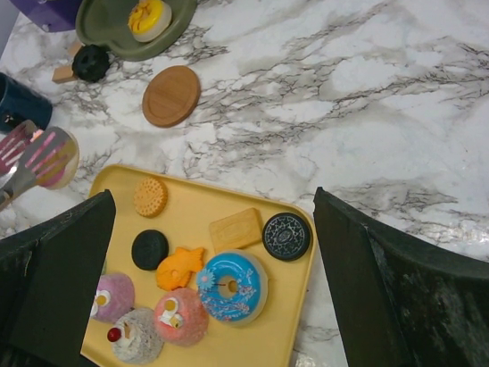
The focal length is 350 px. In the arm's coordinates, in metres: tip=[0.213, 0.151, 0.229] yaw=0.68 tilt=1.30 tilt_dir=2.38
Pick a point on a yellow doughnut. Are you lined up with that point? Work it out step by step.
Yellow doughnut: at (146, 17)
Where the gripper would land, going straight down: (321, 255)
Error right in the image ~ -0.200 m
Error up in the image ~ 0.339 m
Image right, in the arm's axes = (cos(yaw), sin(yaw)) = (cos(0.68), sin(0.68)) = (0.778, 0.629)
Image up, in the arm's axes = (-sin(yaw), cos(yaw)) = (-0.629, 0.778)
Move = error right * image right + error up * image up = -0.200 * (0.778, 0.629) + 0.339 * (-0.629, 0.778) = (-0.369, 0.138) m
Goal = tip + move = (0.213, 0.151) + (-0.369, 0.138) = (-0.156, 0.289) m
Length of the move = sqrt((-0.369)**2 + 0.138**2) = 0.394 m
Lined up (within 0.02 m)? 0.394 >= 0.02, so no
